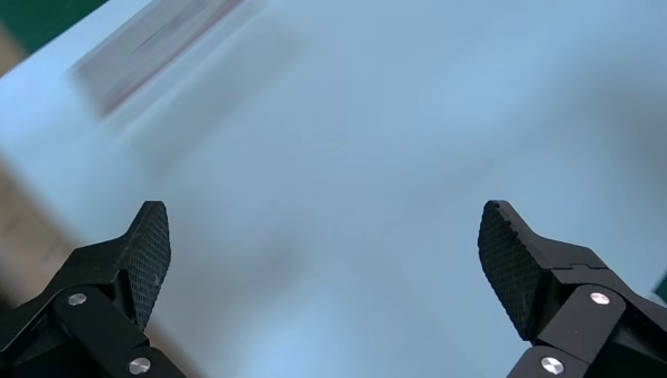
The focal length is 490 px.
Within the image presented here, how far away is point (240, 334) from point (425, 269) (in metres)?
0.17

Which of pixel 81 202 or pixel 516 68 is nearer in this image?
pixel 81 202

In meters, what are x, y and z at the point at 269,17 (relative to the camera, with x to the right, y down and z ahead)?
(-0.056, -0.149, 0.423)

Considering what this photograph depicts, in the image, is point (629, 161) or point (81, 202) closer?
point (81, 202)

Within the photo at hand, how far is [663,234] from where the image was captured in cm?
51.0

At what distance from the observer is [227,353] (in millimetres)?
370

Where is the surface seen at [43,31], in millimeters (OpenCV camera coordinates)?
(-244, -133, 388)

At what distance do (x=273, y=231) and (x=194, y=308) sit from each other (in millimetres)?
87

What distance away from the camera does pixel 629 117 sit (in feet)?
1.74

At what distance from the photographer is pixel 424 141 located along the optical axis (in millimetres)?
454

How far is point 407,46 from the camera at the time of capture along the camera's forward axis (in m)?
0.46

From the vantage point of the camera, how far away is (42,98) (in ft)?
1.16

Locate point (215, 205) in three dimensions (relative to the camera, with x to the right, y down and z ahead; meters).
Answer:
(-0.095, 0.014, 0.385)

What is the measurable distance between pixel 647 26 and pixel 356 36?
33.9 centimetres

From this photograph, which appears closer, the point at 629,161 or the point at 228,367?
the point at 228,367

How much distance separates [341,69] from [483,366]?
0.29 metres

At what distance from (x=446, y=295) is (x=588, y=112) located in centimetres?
24.1

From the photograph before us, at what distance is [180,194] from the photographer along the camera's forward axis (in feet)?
1.24

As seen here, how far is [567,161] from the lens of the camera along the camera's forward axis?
500 millimetres

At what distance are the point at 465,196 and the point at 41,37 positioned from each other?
394 millimetres

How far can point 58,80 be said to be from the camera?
0.36 meters
